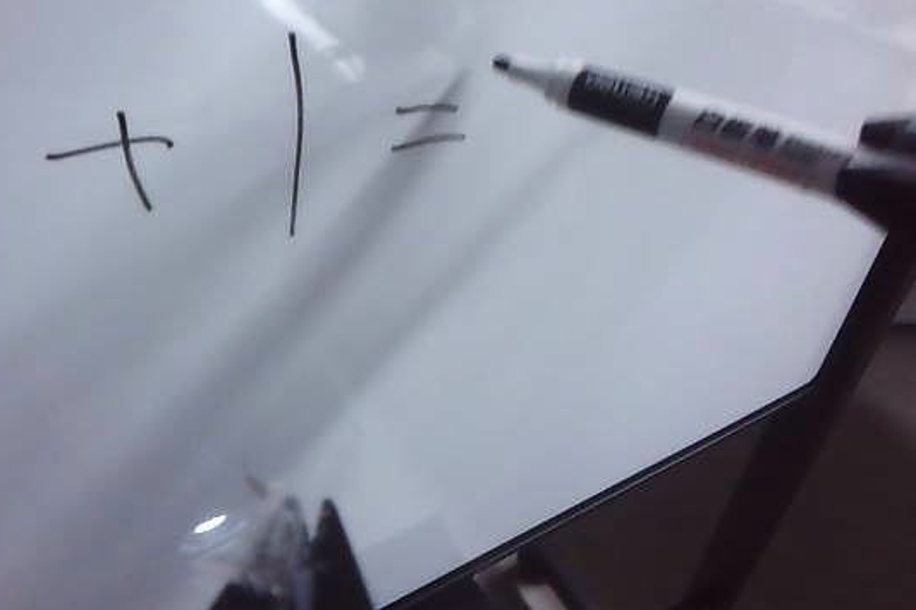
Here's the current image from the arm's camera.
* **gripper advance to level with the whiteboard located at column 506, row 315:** 22 centimetres
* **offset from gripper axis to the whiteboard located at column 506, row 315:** 6 centimetres to the right and 13 centimetres down
